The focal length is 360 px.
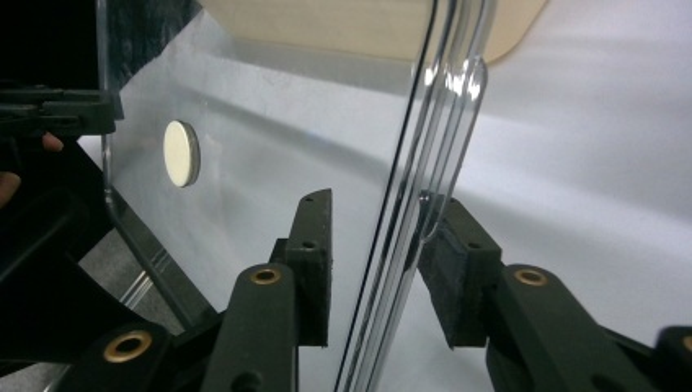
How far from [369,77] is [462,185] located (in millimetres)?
99

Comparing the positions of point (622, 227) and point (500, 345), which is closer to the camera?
point (500, 345)

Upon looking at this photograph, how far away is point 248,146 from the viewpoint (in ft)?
0.78

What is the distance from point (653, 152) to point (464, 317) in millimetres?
106

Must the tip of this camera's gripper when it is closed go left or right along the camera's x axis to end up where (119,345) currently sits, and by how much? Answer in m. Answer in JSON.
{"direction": "left", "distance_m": 0.045}

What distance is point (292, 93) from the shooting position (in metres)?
0.24

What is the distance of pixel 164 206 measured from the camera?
0.25 metres

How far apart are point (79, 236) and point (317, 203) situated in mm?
313

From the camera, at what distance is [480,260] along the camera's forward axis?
0.07 meters

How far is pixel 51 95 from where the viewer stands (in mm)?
274

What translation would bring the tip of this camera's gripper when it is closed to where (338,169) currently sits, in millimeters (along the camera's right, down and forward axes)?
(-12, -21, 77)

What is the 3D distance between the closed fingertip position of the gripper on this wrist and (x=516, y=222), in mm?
60

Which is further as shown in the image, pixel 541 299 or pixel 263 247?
pixel 263 247

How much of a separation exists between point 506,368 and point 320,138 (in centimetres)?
16.4

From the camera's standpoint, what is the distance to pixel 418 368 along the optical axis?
0.405 feet

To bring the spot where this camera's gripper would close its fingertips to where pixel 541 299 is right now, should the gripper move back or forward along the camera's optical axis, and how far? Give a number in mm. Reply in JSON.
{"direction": "back", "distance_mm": 49}

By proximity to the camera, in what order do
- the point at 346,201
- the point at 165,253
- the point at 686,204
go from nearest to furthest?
the point at 686,204
the point at 346,201
the point at 165,253

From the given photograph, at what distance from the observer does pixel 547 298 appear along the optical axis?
6.4 centimetres

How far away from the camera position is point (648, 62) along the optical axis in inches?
5.62

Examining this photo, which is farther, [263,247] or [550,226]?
[263,247]

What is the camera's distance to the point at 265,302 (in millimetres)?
63

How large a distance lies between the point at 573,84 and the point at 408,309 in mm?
120

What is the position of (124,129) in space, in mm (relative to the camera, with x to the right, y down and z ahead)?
(-190, -57, 305)

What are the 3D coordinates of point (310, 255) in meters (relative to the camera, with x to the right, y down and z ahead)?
(-0.007, 0.012, 0.074)

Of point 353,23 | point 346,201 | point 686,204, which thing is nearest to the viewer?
point 686,204

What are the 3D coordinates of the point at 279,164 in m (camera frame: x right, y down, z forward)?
(-0.039, -0.019, 0.214)

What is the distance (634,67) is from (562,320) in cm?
14.1
